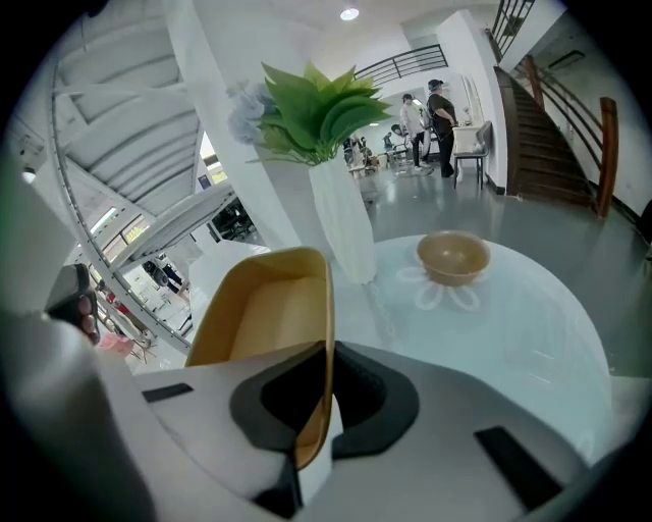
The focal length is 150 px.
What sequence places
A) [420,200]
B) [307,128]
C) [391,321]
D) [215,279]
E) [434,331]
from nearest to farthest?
[307,128] → [434,331] → [391,321] → [215,279] → [420,200]

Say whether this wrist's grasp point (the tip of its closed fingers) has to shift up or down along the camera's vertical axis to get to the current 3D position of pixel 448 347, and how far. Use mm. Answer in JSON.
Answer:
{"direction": "down", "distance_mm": 53}

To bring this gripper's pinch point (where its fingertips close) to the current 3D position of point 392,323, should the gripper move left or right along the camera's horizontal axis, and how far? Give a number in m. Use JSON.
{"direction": "right", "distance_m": 0.103}

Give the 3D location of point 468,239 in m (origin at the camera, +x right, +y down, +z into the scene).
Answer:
(0.250, -0.042, 0.214)

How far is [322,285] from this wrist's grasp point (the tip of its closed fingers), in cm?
6.6

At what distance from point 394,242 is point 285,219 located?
0.255 metres

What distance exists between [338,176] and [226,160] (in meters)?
0.336

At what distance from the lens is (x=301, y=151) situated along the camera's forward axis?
0.159 meters

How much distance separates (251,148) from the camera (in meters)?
0.230

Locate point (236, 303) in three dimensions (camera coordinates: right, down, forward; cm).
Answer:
(-10.2, 4.6, 15.6)

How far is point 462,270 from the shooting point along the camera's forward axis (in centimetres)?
20.6

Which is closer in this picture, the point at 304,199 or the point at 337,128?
the point at 337,128

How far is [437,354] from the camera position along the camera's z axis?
150 mm

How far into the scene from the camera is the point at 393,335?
0.192 meters

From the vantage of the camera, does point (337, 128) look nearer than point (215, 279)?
Yes

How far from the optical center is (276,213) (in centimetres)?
32.4

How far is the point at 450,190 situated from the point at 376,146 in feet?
9.692

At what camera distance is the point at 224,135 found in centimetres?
24.5

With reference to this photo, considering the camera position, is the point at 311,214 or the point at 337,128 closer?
the point at 337,128

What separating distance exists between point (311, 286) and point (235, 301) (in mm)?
88

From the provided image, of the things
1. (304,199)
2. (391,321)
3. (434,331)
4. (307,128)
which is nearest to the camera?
(307,128)

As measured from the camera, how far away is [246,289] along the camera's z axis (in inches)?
6.55

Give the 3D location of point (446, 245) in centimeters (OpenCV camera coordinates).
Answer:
(21.6, -3.2, 23.7)

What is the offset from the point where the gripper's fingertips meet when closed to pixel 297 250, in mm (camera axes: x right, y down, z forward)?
(-24, -66, 56)

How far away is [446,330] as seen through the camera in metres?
0.164

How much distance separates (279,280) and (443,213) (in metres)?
1.811

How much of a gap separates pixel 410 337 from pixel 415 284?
0.310 feet
